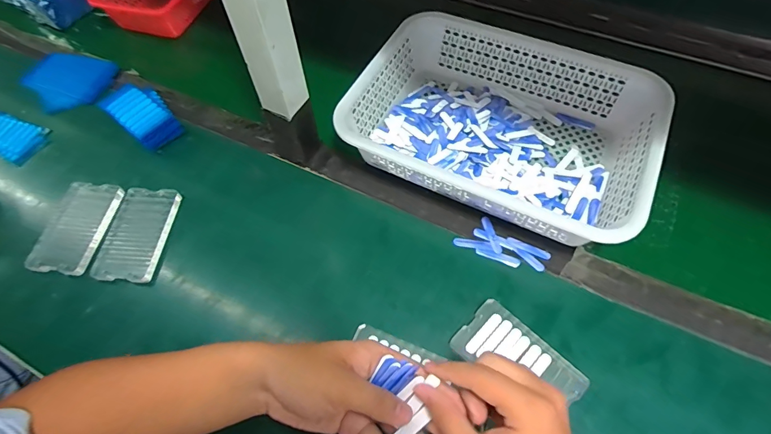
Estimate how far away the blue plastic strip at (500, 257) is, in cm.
47.2
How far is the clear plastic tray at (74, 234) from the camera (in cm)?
49.9
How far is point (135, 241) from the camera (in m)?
0.492
